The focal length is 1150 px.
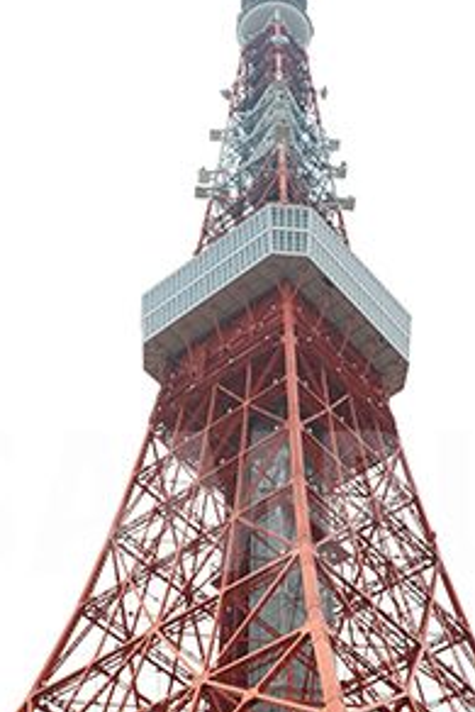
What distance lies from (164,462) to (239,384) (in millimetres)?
3199

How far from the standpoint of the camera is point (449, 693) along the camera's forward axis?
81.6 feet

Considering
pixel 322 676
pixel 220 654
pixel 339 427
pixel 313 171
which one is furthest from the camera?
pixel 313 171

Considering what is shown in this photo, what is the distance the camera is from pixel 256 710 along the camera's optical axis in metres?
26.1

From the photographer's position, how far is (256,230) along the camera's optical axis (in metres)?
32.6

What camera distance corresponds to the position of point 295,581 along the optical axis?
28616 mm

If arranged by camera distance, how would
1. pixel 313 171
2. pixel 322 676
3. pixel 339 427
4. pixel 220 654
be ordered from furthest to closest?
1. pixel 313 171
2. pixel 339 427
3. pixel 220 654
4. pixel 322 676

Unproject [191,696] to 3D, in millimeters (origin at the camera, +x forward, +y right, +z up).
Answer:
(21760, -904, -6607)

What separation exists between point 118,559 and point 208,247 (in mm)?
10149

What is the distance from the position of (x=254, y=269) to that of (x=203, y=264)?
192 centimetres

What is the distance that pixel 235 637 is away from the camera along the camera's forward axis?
939 inches

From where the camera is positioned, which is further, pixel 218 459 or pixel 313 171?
pixel 313 171

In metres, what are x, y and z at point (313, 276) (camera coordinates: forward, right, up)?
(31.84, 2.07, 2.13)

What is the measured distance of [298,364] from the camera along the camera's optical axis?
1212 inches

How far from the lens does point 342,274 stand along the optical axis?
3253 centimetres

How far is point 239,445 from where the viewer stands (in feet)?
101

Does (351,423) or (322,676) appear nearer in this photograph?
(322,676)

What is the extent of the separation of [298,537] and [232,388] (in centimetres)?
830

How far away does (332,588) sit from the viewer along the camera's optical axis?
25.2m

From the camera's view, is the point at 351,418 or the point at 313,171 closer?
the point at 351,418

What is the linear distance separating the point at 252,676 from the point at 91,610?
4216 mm

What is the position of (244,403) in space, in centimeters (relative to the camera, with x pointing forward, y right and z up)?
(2949, 19, -123)

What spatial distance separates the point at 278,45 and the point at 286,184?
387 inches
